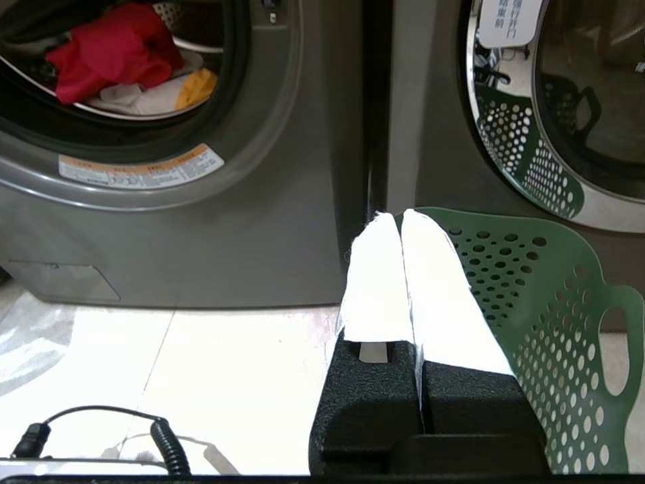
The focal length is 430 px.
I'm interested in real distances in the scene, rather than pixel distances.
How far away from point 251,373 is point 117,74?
52.1 centimetres

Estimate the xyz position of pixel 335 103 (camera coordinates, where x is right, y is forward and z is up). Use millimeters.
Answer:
(17, 516, 165)

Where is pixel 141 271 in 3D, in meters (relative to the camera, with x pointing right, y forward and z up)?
(-0.310, 0.780, -0.051)

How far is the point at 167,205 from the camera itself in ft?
2.127

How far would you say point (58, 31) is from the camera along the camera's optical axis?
82.0cm

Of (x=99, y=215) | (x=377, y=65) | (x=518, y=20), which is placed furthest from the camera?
(x=99, y=215)

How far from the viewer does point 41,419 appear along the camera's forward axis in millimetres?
764

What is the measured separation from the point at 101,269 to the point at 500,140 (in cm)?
67.6

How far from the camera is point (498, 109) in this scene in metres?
0.449

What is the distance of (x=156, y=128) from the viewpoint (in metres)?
0.665

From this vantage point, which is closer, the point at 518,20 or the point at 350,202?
the point at 518,20

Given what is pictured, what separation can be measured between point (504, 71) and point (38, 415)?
87.6cm

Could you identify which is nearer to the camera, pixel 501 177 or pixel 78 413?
pixel 501 177

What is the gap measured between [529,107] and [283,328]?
57.8 cm

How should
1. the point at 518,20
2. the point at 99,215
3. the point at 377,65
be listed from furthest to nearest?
the point at 99,215 > the point at 377,65 > the point at 518,20

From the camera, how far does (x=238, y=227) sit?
679 mm

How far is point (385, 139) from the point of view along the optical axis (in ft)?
1.837

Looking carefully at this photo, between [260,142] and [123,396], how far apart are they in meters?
0.514

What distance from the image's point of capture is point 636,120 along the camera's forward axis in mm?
440

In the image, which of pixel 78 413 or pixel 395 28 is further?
pixel 78 413

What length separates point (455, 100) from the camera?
1.506 feet

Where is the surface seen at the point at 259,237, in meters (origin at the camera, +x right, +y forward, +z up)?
(-0.097, 0.697, 0.007)

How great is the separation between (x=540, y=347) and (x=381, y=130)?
40.9 centimetres
